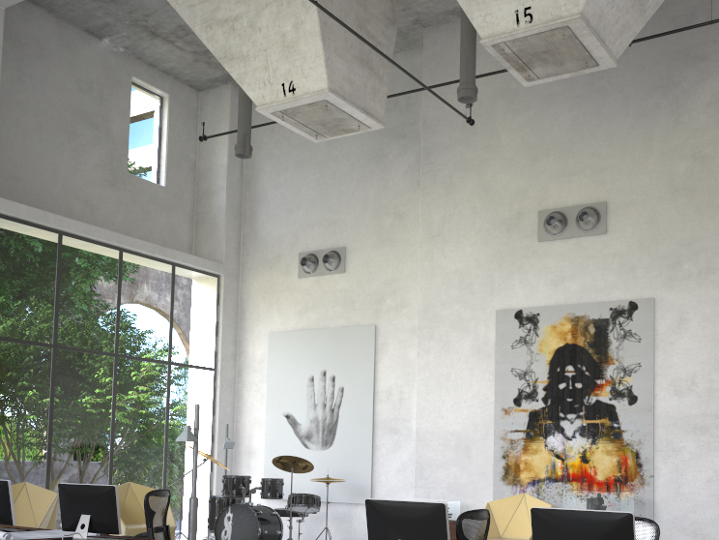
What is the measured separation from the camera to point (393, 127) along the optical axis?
15.0m

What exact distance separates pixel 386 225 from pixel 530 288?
3209mm

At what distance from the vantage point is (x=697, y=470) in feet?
34.7

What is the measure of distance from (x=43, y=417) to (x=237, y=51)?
20986mm

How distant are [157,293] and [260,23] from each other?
3450 centimetres

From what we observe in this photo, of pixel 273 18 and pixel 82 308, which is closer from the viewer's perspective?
pixel 273 18

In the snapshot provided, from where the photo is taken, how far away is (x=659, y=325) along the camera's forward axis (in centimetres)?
1127

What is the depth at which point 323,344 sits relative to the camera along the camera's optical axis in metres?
14.9

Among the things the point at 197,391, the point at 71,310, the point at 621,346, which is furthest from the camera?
the point at 197,391

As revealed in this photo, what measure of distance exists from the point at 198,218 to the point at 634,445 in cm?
936

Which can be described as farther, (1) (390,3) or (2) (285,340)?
(2) (285,340)

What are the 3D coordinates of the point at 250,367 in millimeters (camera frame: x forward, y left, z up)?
(15832, 2024, -1804)

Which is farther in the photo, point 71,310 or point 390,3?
point 71,310

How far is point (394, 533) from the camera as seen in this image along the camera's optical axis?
6147mm

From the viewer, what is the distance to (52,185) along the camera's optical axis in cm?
1419

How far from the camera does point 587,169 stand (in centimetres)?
1236

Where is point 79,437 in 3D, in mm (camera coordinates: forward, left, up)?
(30078, 9912, -5929)

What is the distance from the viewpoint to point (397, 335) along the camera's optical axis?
14.1 metres

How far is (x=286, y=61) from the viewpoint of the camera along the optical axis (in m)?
10.6

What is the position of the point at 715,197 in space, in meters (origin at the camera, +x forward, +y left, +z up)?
(11.24, -4.70, 0.95)

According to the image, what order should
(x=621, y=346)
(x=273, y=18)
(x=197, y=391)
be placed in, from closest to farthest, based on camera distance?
1. (x=273, y=18)
2. (x=621, y=346)
3. (x=197, y=391)

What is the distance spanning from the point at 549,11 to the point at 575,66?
962mm

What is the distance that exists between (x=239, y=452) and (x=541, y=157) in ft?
24.8
